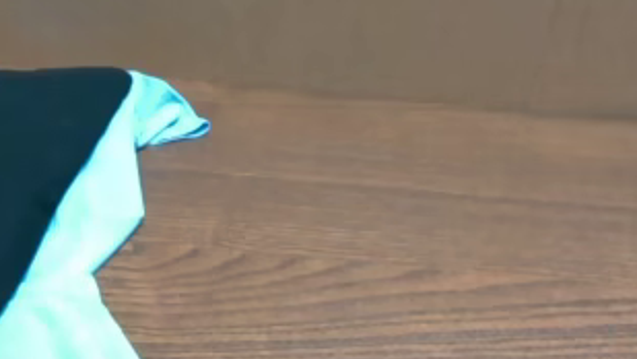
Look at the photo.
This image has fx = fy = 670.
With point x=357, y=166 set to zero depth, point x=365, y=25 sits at 3.1 in.
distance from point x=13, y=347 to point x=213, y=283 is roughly 4.4 in
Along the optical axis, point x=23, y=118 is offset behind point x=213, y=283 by 2.9 in.
